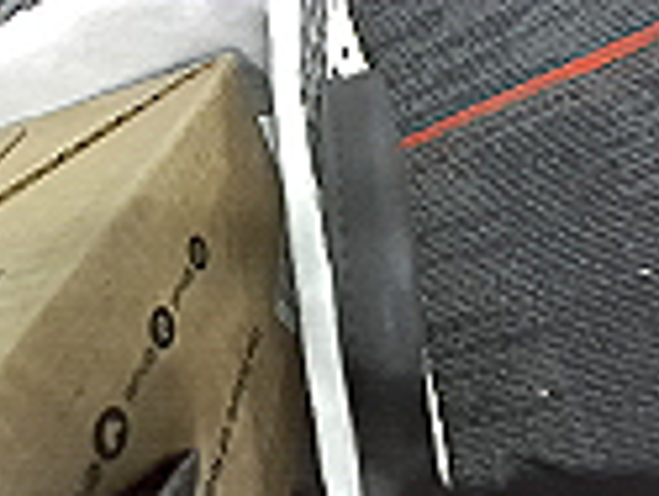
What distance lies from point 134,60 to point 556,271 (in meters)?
0.241

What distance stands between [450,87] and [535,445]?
0.211m

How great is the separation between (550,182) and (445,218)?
0.059 m

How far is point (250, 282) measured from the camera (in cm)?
15.9

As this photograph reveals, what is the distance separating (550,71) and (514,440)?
0.683 ft

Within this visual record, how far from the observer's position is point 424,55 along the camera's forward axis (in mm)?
295

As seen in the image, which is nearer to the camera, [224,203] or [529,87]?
[224,203]

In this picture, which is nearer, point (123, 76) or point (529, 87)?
point (123, 76)

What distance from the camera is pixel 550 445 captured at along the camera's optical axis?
0.262 metres

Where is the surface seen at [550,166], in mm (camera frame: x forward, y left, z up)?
(272, -123, 46)

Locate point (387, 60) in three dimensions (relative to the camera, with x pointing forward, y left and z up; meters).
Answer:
(0.300, -0.036, 0.119)

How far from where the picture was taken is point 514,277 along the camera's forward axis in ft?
0.896

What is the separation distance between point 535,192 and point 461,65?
8.8cm

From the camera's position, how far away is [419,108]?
294 millimetres

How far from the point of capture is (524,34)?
0.922 feet

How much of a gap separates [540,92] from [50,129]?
10.22 inches

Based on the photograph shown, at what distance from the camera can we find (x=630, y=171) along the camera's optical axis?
0.263m

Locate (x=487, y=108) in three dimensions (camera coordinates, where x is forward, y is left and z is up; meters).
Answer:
(0.283, -0.092, 0.082)

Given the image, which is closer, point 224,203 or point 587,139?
point 224,203

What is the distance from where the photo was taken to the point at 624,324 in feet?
0.847

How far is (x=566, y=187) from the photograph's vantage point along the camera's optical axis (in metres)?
0.270
